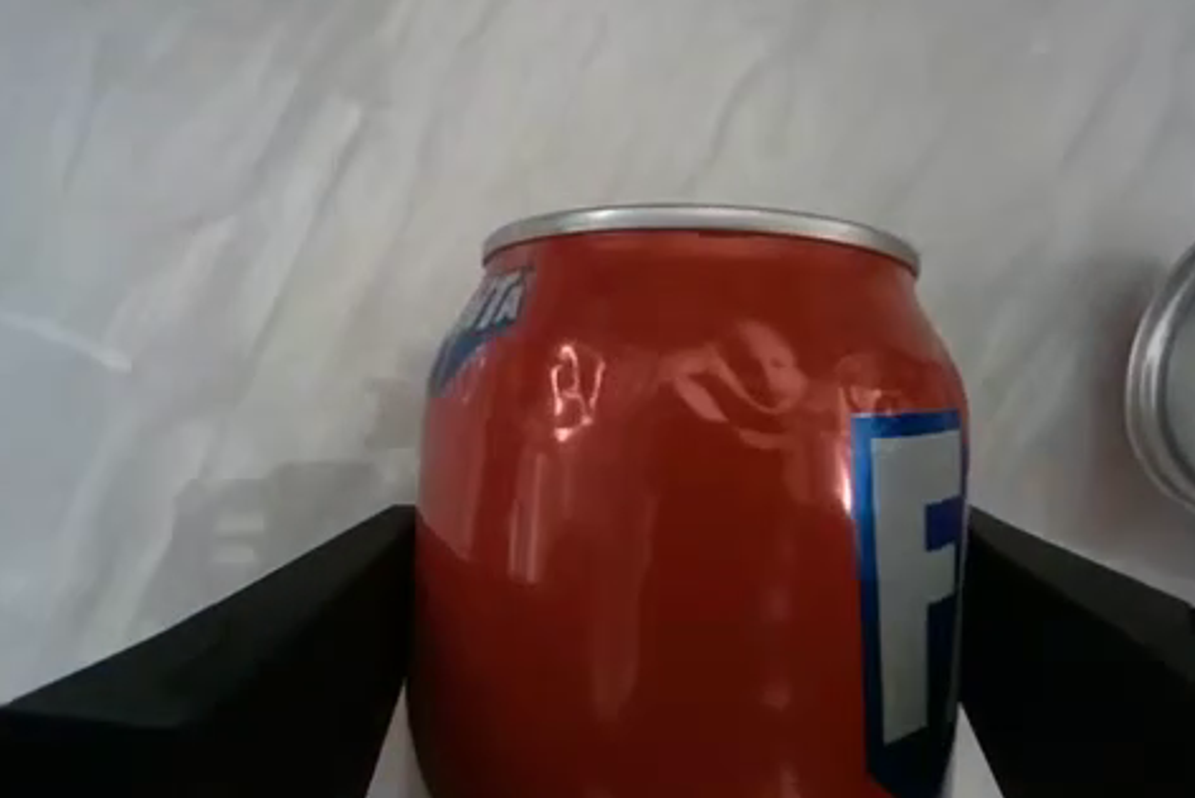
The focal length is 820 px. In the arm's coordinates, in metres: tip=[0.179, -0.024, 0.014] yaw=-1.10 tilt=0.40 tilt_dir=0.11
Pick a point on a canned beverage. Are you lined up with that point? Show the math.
Canned beverage: pixel (687, 619)
Going straight down, the gripper lands at: (660, 538)
Error right in the image ~ -0.007 m (as if seen from straight overhead; perspective puts the point's pixel right of the landing spot)
Error up in the image ~ -0.001 m
Image right, in the arm's axes = (cos(yaw), sin(yaw)) = (cos(-1.10), sin(-1.10)) = (0.454, -0.891)
Image up, in the arm's axes = (-sin(yaw), cos(yaw)) = (0.891, 0.454)
Move = error right * image right + error up * image up = -0.007 * (0.454, -0.891) + (-0.001) * (0.891, 0.454) = (-0.004, 0.006) m
New position = tip + move = (0.179, -0.024) + (-0.004, 0.006) = (0.175, -0.018) m
Length of the move = sqrt((-0.004)**2 + 0.006**2) = 0.007 m
Lined up (within 0.02 m)? 0.007 < 0.02, so yes
